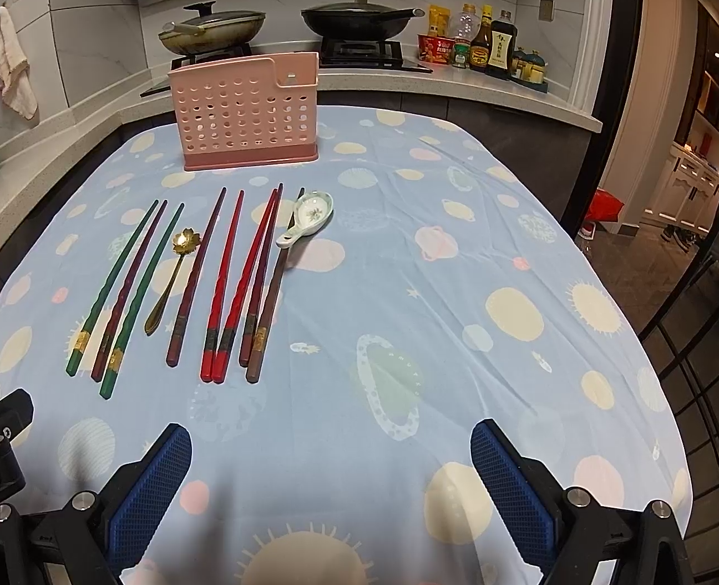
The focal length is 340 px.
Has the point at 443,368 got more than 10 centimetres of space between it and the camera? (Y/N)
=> Y
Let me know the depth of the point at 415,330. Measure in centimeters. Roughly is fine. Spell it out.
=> twenty-three centimetres
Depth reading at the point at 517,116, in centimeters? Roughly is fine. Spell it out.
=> seventy-eight centimetres
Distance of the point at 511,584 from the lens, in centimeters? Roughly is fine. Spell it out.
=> twelve centimetres
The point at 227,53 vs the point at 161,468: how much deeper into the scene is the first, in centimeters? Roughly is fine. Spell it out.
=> seventy-one centimetres
